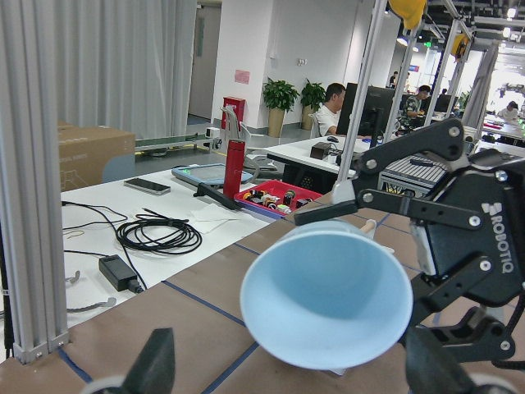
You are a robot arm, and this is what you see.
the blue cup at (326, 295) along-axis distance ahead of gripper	8.0 centimetres
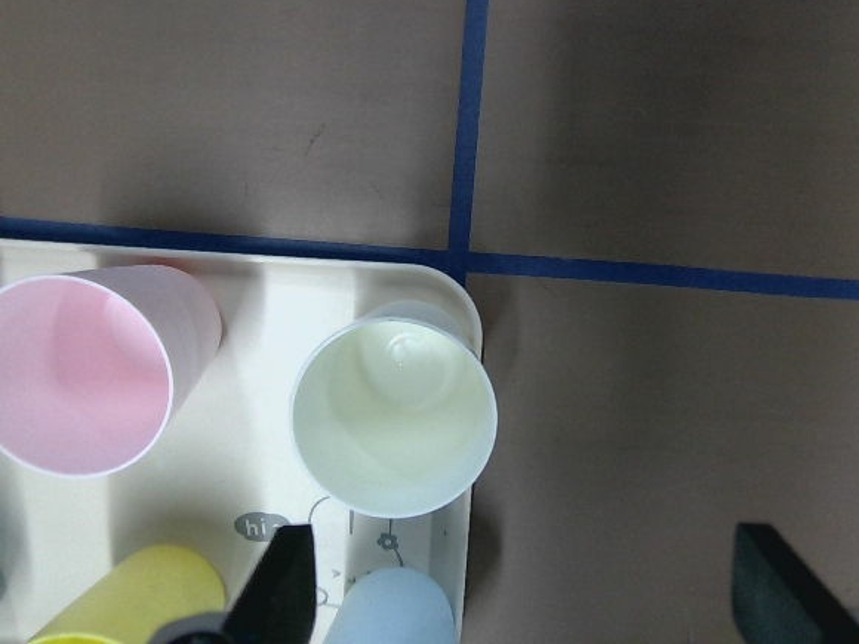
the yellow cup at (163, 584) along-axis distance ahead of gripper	14.0 centimetres
